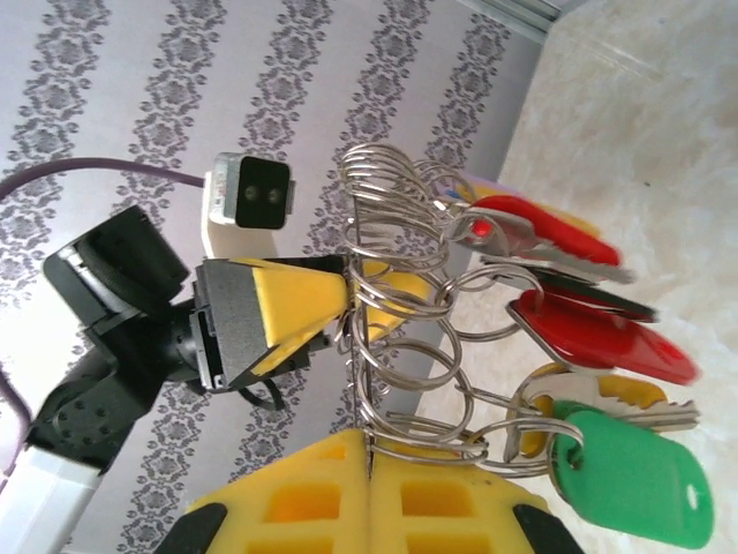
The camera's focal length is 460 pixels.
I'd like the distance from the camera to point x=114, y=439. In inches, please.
12.0 inches.
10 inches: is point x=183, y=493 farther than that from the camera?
Yes.
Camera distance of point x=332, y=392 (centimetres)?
73.8 centimetres.
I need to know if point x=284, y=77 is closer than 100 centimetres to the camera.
Yes.
